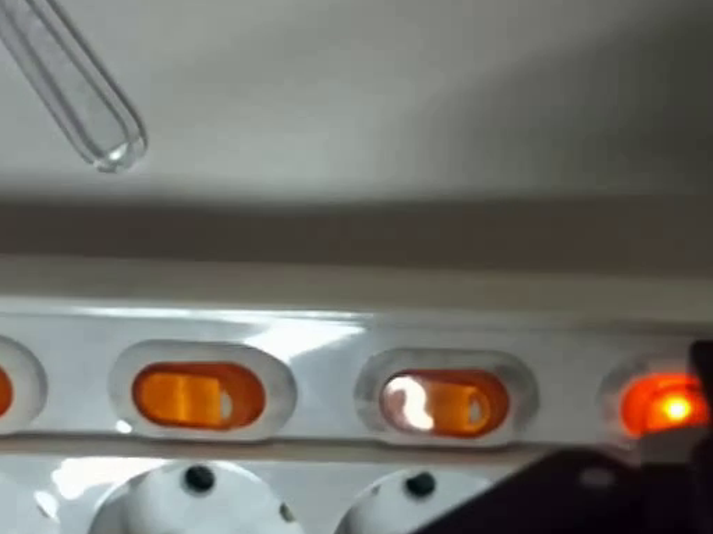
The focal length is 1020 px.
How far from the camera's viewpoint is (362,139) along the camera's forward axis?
201 millimetres

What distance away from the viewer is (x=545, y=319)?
169 millimetres

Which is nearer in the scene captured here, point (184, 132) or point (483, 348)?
point (483, 348)

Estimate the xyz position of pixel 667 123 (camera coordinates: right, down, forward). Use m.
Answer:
(0.060, -0.028, 0.192)

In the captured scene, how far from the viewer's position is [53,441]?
0.19m

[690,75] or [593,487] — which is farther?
[690,75]

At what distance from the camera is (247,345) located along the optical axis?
0.18 m

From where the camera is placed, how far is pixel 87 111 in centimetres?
20.7

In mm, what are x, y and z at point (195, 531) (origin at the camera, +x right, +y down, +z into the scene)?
(-30, 51, 203)

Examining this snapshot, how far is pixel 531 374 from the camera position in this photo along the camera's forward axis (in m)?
0.17

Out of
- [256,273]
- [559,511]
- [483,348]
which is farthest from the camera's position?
[256,273]

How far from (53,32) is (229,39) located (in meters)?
0.03

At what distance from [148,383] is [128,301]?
14 millimetres

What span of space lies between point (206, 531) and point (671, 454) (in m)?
0.10

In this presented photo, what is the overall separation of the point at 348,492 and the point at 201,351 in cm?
3.5

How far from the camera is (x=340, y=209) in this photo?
0.20 m

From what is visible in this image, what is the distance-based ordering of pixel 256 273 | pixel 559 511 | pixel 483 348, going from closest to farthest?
pixel 559 511 < pixel 483 348 < pixel 256 273

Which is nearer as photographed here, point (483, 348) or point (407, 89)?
point (483, 348)

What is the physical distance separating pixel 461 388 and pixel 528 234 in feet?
0.14

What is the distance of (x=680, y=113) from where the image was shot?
19.1cm

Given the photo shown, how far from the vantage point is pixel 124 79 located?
0.20m

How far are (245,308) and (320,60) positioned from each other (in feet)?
0.17

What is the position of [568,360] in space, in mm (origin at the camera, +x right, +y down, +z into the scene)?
(36, 16, 170)
